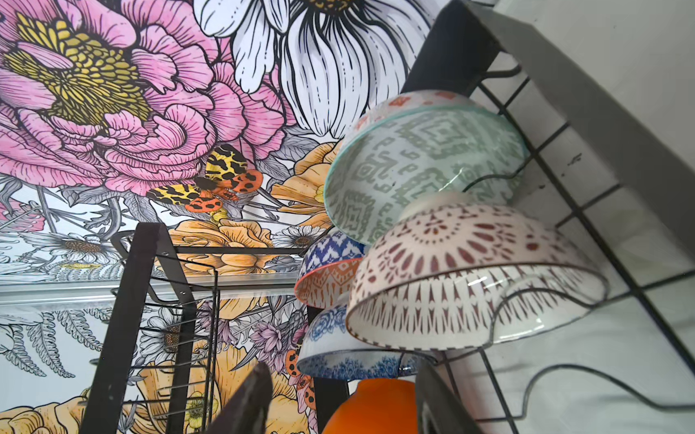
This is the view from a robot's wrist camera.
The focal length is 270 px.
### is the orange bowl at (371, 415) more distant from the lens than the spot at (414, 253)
Yep.

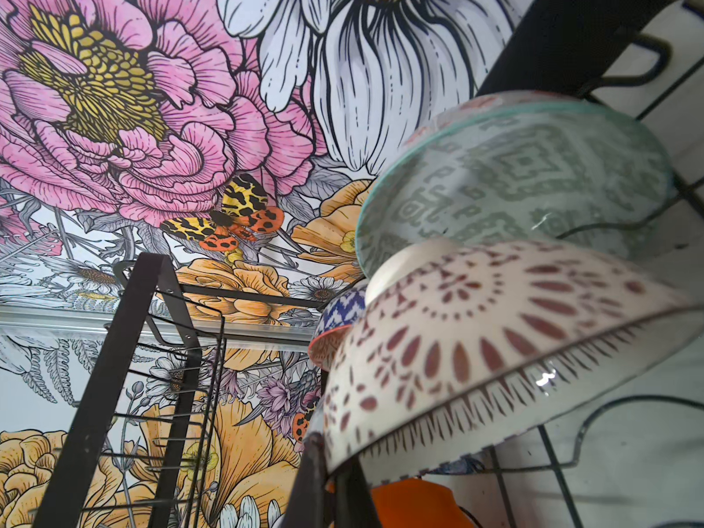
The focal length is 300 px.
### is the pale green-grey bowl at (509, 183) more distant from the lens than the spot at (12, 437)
Nope.

